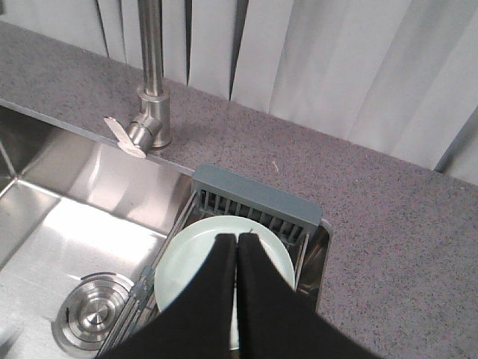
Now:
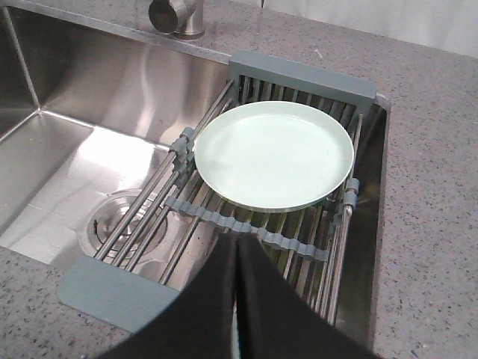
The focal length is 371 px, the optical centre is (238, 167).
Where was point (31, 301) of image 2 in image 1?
out of view
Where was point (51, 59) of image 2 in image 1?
[27, 144]
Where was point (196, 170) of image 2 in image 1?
[154, 293]
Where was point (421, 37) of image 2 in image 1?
[373, 143]
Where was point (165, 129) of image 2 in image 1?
[134, 209]
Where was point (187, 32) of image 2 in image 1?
[154, 145]
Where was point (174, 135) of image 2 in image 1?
[143, 216]
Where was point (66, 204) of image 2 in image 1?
[40, 290]
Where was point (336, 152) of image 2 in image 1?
hidden
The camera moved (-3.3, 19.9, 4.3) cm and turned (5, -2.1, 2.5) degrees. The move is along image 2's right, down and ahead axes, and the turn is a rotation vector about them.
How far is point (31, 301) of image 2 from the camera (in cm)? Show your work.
In image 1: out of view, so can't triangulate
Depth by eye ≈ 25.2 cm
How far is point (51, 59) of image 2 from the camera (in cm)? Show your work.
In image 1: (27, 144)
Lens distortion: small
With the camera's turn undone = (27, 144) rotated by (-5, 2.1, -2.5) degrees = (45, 185)
Shift in y = 185 - 59 = 126 px
Pixels from centre = 185 - 167 = 18 px
Depth = (focal length × move down - pixels from centre × move ahead) / shift = (371 × 19.9 - 18 × 4.3) / 126 = (7382.9 - 77.4) / 126 = 7305.5 / 126 = 58.0 cm
